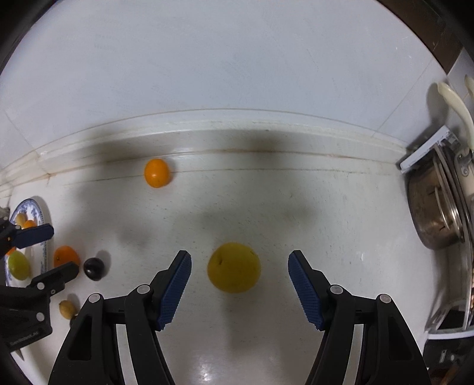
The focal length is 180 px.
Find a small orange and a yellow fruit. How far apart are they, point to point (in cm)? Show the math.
Small orange: pixel (157, 173), depth ≈ 19.0 cm
Yellow fruit: pixel (233, 267), depth ≈ 14.4 cm
Gap across the image ≈ 12.3 cm
Depth gap = 19.0 - 14.4 = 4.6 cm
Straight-line distance = √(gap across the image² + depth gap²) = √(12.3² + 4.6²) = 13.1 cm
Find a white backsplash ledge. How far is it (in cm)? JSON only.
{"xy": [237, 124], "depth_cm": 20.2}
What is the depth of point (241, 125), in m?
0.203
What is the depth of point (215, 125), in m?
0.199
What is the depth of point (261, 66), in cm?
13.7
